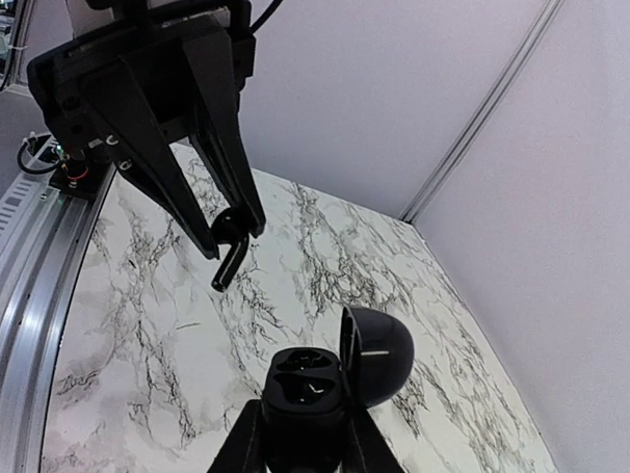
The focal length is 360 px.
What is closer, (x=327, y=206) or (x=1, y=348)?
(x=1, y=348)

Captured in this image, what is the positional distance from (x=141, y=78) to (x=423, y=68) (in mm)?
763

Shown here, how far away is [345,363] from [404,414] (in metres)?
0.371

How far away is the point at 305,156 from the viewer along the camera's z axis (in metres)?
0.802

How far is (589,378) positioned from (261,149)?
0.803 m

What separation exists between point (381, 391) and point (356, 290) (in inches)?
19.11

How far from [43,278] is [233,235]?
0.287 m

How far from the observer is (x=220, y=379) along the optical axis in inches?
12.35

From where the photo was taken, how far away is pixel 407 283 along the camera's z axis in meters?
0.661

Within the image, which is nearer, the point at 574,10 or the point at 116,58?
the point at 116,58

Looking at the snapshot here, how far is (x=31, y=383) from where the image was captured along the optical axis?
0.206 m

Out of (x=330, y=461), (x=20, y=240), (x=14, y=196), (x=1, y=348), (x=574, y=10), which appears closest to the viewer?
(x=330, y=461)

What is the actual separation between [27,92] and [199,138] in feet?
2.174

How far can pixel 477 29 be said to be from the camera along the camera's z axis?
700 mm

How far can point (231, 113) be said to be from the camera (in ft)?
0.398

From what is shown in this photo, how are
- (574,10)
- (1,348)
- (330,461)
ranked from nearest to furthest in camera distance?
(330,461)
(1,348)
(574,10)

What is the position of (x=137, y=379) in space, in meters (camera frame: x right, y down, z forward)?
(-0.152, 0.125, 0.267)

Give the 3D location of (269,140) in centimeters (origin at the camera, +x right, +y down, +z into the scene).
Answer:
(-9.7, -20.7, 75.3)

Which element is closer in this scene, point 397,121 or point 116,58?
point 116,58

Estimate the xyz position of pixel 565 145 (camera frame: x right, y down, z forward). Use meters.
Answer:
(0.541, -0.194, 0.627)

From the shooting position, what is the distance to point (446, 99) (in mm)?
802

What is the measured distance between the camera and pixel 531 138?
2.310 feet

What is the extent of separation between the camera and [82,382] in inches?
9.22
